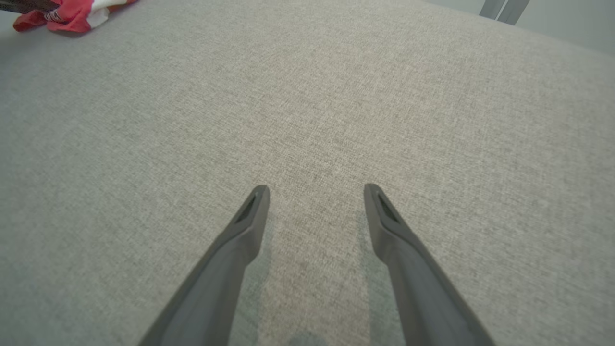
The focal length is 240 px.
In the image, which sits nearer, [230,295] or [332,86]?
[230,295]

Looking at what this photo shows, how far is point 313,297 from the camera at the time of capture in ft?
0.340

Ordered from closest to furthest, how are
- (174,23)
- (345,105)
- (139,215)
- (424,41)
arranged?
(139,215) < (345,105) < (424,41) < (174,23)

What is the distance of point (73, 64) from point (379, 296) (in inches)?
12.28

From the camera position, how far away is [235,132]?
0.498ft

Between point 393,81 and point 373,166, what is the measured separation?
78 millimetres

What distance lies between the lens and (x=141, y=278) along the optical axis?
11.4 cm

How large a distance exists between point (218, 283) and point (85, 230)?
119 millimetres

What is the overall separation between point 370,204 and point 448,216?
0.163ft

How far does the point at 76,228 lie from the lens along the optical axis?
0.130m

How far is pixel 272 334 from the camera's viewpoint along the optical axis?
0.099 metres

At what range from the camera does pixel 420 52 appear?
0.627 ft

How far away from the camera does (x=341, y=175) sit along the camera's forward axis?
5.17 inches

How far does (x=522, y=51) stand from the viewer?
0.194 metres

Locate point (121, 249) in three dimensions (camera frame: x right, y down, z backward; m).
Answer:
(-0.097, 0.041, -0.122)

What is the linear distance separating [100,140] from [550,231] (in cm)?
27.0

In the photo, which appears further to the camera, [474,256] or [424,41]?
[424,41]

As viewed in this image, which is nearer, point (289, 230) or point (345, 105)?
point (289, 230)

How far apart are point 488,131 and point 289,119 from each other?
0.408 ft

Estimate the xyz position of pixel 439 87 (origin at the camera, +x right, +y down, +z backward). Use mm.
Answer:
(95, -60, -167)

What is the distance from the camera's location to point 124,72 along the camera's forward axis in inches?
7.65

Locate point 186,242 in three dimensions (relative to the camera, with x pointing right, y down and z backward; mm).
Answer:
(-61, 36, -120)

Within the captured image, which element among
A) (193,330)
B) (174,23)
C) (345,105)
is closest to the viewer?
(193,330)
